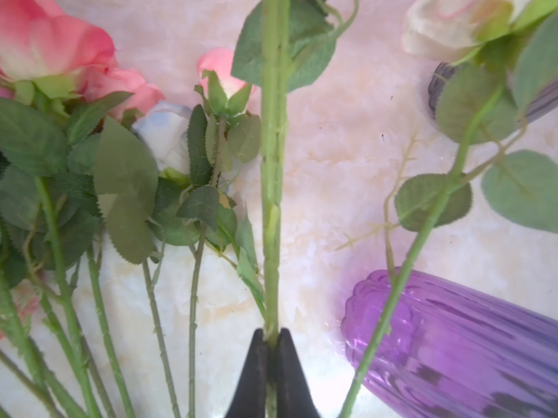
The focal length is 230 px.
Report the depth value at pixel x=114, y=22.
About 9.4 inches.
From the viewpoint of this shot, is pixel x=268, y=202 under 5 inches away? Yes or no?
yes
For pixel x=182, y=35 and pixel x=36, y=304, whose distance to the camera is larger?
Pixel x=182, y=35 is deeper.
